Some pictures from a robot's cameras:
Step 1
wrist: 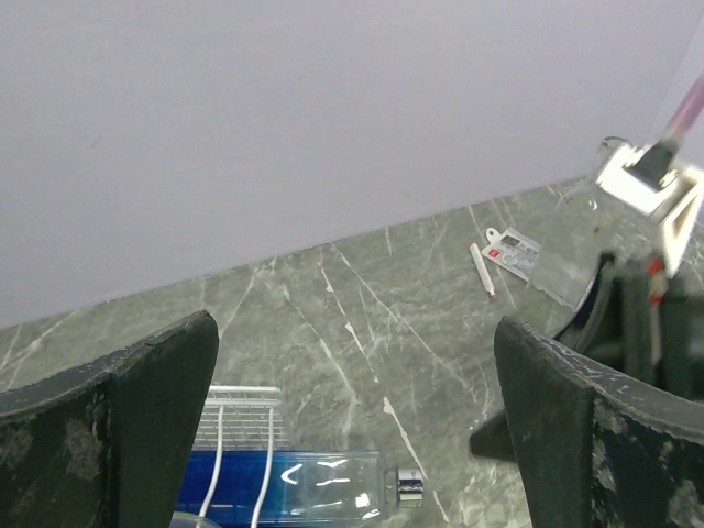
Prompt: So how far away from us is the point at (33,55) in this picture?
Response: Roughly 45.8 cm.

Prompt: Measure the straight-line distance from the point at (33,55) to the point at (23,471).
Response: 51.7 cm or so.

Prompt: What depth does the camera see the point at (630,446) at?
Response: That's 7.0 cm.

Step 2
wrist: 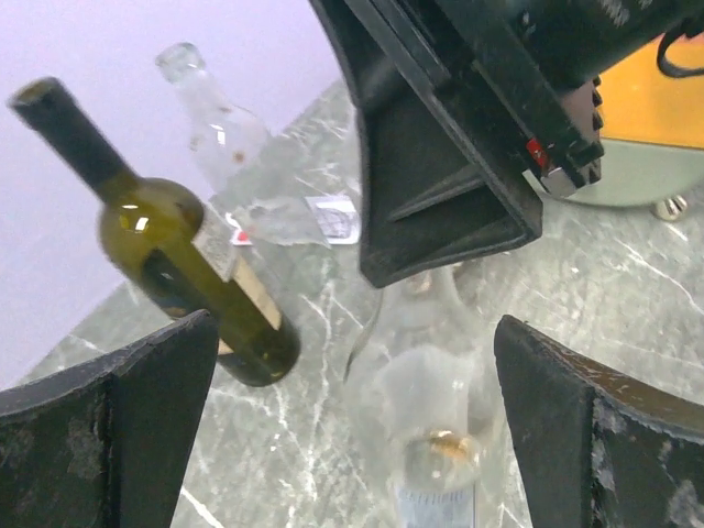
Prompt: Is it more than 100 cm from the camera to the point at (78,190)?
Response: Nope

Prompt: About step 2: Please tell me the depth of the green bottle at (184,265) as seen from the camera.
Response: It's about 33.3 cm away.

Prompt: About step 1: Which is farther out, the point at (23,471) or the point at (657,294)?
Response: The point at (657,294) is further away.

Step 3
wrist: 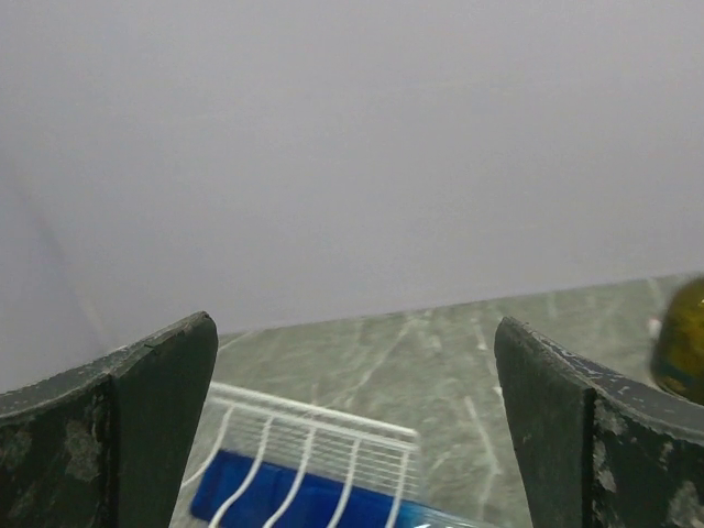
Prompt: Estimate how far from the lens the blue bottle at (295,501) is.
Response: Approximately 37.9 cm.

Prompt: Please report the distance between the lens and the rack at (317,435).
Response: 39.2 cm or so.

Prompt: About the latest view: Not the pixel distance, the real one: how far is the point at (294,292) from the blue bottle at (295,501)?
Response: About 33.7 cm apart.

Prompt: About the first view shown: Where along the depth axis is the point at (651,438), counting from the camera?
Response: Somewhere near 6.5 cm.

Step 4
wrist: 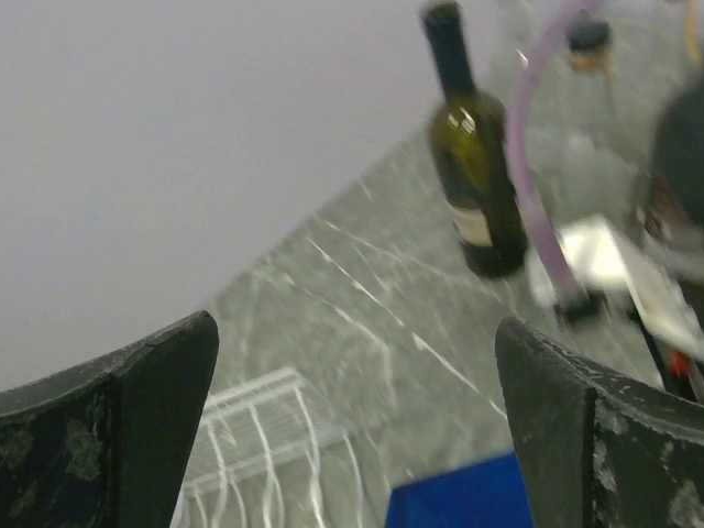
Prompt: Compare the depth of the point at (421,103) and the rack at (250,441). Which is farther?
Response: the point at (421,103)

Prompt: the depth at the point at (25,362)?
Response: That's 59.8 cm.

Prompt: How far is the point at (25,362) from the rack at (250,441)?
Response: They're about 31.5 cm apart.

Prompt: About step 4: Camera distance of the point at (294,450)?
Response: 48.5 cm or so.

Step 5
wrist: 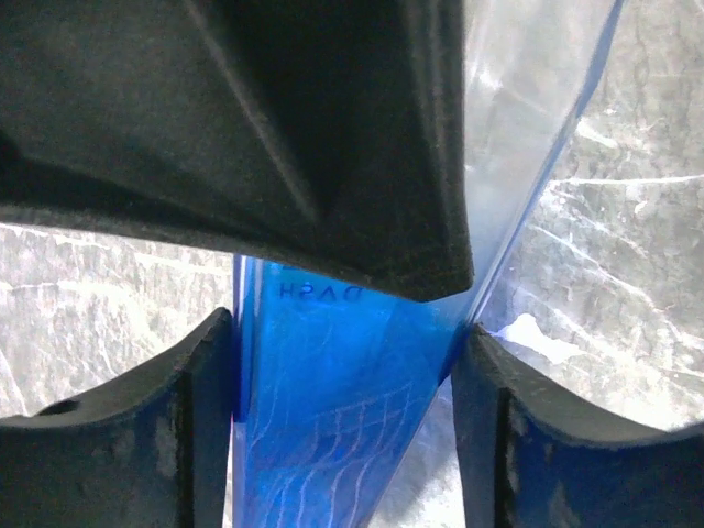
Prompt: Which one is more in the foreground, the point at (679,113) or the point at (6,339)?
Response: The point at (679,113) is the nearer one.

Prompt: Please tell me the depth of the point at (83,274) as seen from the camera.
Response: That's 41.8 cm.

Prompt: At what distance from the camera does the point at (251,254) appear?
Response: I'd estimate 7.5 cm.

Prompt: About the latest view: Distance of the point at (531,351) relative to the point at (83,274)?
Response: Approximately 37.4 cm.

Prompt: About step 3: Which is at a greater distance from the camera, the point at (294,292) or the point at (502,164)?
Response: The point at (294,292) is the more distant one.

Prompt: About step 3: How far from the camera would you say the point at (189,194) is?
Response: Roughly 59.9 cm from the viewpoint.

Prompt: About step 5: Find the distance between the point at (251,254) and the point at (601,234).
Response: About 18.9 cm.

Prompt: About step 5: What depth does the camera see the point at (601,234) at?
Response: Roughly 21.2 cm from the viewpoint.

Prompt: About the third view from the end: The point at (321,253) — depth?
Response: 64.8 cm from the camera.

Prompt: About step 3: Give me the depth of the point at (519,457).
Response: The camera is 12.3 cm from the point at (519,457).

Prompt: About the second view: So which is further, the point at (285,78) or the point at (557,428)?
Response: The point at (285,78), by depth.

